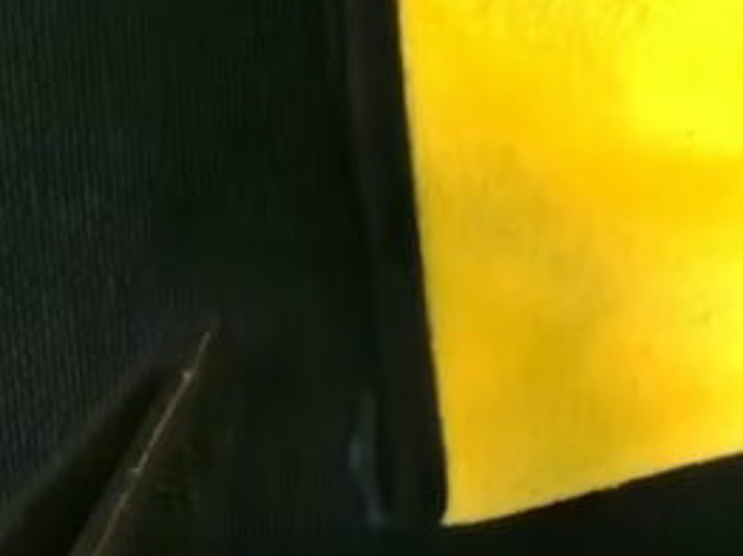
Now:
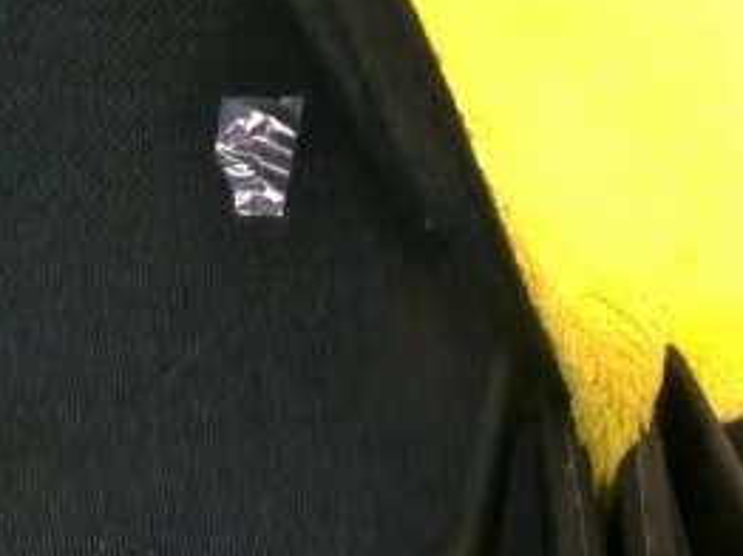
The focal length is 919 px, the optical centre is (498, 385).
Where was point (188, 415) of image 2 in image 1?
out of view
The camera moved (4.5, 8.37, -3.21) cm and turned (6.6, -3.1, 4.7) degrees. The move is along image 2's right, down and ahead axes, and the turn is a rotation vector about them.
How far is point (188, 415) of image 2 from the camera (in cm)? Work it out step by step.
In image 1: out of view, so can't triangulate
Estimated depth ~ 20.2 cm
